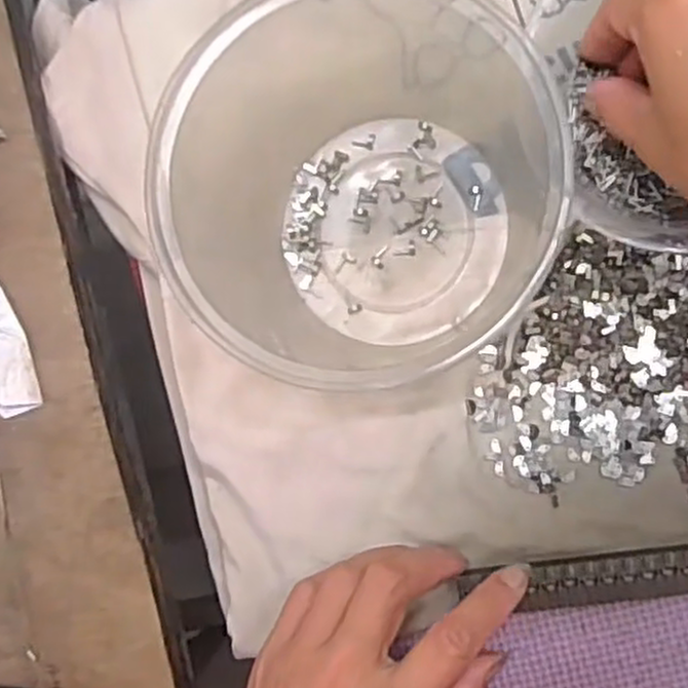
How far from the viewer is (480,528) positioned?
0.318 meters

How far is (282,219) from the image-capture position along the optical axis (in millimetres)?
348

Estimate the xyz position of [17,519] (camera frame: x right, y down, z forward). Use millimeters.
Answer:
(-133, 75, 336)

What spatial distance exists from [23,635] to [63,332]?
0.129 m

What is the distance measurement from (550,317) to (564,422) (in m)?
0.044

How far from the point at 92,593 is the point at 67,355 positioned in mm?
99

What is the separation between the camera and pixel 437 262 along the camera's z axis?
335mm

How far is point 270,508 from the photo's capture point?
338 mm

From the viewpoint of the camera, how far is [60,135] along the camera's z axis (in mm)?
362

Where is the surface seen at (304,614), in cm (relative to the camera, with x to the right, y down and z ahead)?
(-1.4, 10.5, 29.5)

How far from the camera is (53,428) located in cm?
33.5

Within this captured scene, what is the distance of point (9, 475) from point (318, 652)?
15.3 cm

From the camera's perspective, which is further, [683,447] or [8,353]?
[8,353]

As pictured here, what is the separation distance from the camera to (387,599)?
0.900 ft

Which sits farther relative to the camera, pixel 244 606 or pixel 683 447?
pixel 244 606

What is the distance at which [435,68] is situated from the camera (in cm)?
34.1

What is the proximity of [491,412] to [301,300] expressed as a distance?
9.6cm

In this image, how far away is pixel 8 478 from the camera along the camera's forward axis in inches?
13.31

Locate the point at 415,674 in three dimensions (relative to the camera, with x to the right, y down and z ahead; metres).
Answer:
(0.026, 0.117, 0.264)

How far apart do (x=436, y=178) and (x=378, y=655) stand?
0.197 metres
